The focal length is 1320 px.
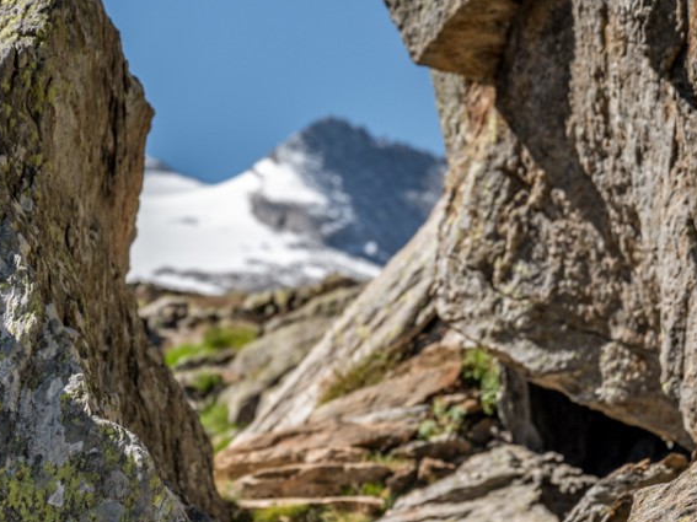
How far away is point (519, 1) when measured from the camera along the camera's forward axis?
16337mm

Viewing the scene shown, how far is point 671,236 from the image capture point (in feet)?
46.3

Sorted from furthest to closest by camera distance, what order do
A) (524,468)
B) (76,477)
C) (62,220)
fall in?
(524,468) > (62,220) > (76,477)

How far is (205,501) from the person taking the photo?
1289 cm

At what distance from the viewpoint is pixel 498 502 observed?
20.6m

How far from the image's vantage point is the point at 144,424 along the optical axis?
11.6 meters

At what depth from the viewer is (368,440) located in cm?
2390

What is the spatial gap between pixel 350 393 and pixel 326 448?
96.4 inches

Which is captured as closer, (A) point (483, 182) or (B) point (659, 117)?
(B) point (659, 117)

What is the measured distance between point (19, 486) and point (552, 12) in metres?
10.1

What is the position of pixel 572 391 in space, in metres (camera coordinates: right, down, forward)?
(3.00, 1.78, 18.07)

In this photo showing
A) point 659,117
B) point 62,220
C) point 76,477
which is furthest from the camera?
point 659,117

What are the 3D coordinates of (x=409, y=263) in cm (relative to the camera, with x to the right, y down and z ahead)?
(131, 8, 2893)

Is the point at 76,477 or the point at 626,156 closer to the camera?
the point at 76,477

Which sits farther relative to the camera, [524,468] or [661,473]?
[524,468]

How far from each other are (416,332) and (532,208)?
29.4 ft

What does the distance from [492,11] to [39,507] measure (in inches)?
412

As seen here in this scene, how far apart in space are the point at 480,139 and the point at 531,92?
2033 mm

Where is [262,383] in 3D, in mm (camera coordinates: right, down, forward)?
(-2208, 3153, 33603)

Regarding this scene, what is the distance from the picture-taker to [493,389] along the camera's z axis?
921 inches

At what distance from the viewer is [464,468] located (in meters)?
22.3

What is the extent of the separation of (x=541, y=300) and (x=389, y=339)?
350 inches

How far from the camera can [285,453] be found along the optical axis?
24483 millimetres
